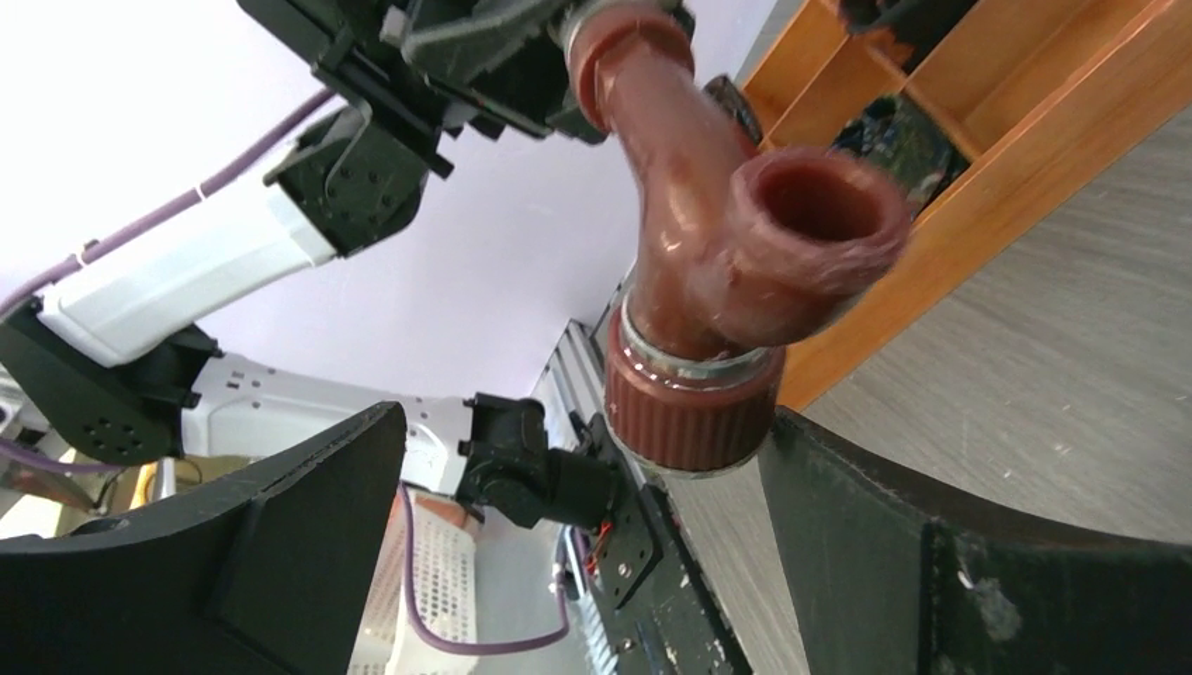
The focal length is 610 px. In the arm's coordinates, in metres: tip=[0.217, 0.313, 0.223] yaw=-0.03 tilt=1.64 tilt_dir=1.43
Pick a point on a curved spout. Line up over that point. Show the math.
Curved spout: pixel (776, 228)
Spot straight below the gripper: (1062, 608)
Gap right in the picture ≈ 0.078 m (as if seen from straight overhead; perspective puts the point's pixel left of the landing spot)
Gap up in the picture ≈ -0.035 m (as if seen from straight overhead; perspective puts the point's pixel above the landing spot)
Picture right, in the arm's axes = (cos(yaw), sin(yaw)) = (cos(-0.03), sin(-0.03)) = (1.000, -0.030)
Picture up, in the arm's axes = (-sin(yaw), cos(yaw)) = (0.030, 1.000)
Move = gap right × picture right + gap up × picture up = 0.078 × (1.000, -0.030) + (-0.035) × (0.030, 1.000) = (0.077, -0.037) m
New position = tip + move = (0.217, 0.313) + (0.077, -0.037) = (0.294, 0.276) m
Length of the move = √(0.077² + (-0.037)²) = 0.085 m
Lined up to begin with (within 0.02 m)? 0.085 ≥ 0.02, so no
